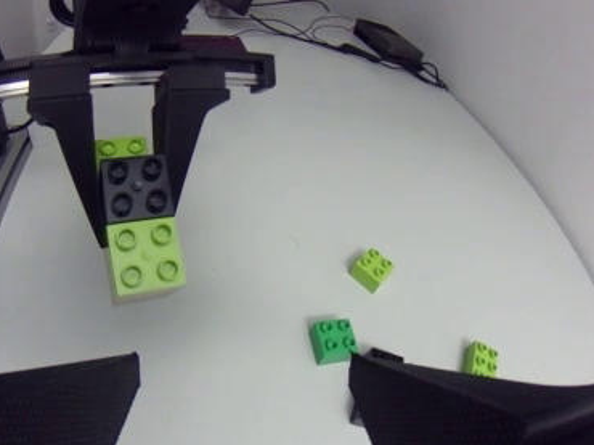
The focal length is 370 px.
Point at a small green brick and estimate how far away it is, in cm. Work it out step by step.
Position in the image: (143, 253)
Opposite edges: (141, 220), (150, 293)
Size in the image = sqrt((150 - 141)^2 + (293 - 220)^2) = 74 px
Actual size ≈ 3.2 cm
Distance from the camera = focal length * actual size / size in the image = 370 * 3.2 / 74 = 16.0 cm
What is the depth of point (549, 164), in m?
0.52
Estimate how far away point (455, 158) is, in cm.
54.3
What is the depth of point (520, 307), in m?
0.36
